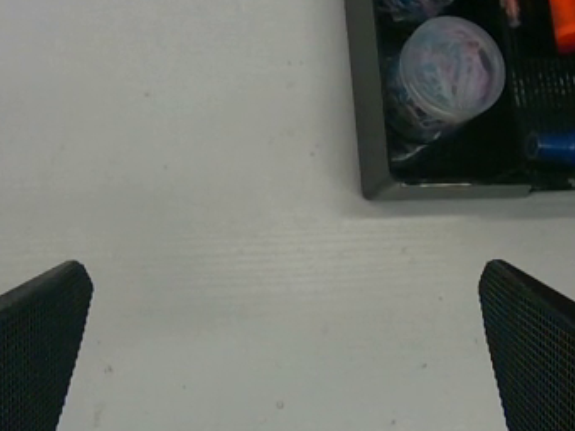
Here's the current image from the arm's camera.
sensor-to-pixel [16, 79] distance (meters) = 0.37
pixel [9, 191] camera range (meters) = 0.36
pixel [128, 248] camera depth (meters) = 0.36
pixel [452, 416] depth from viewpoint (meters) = 0.38
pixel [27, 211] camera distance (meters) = 0.36
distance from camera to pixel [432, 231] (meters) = 0.40
